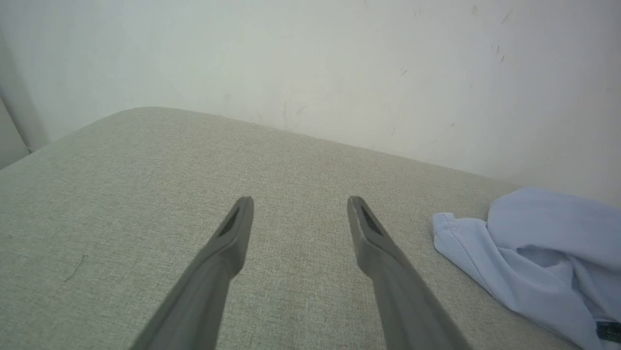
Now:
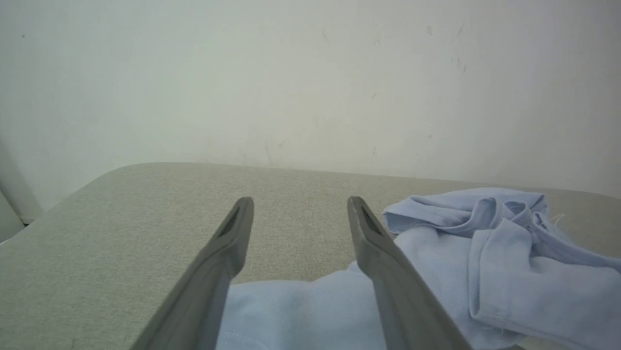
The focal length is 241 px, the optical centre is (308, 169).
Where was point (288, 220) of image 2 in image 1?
[304, 179]
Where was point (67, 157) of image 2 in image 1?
[80, 91]
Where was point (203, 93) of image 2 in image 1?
[227, 43]
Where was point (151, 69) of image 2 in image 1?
[177, 10]
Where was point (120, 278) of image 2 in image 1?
[133, 206]
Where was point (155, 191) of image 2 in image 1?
[172, 132]
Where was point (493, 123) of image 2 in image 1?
[518, 122]
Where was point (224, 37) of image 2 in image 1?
out of view
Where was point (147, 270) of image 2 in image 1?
[161, 202]
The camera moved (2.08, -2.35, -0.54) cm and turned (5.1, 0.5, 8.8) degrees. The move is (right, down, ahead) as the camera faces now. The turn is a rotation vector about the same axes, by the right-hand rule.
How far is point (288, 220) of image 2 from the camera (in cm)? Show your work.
Same point in image 1: (304, 179)
Lens distortion: small
With the camera's turn undone = (304, 179) rotated by (-5.1, -0.5, -8.8) degrees = (305, 201)
Parallax in y = 201 - 220 = -19 px
Pixels from centre = 201 - 169 = 32 px
Depth = (focal length * move down - pixels from centre * move ahead) / parallax = (241 * (-2.35) - 32 * (-0.54)) / (-19) = (-566.35 - (-17.28)) / (-19) = -549.07 / (-19) = 28.9 cm
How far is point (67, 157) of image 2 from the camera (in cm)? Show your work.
Same point in image 1: (80, 91)
Lens distortion: too large to triangulate
Depth by eye: about 62.1 cm
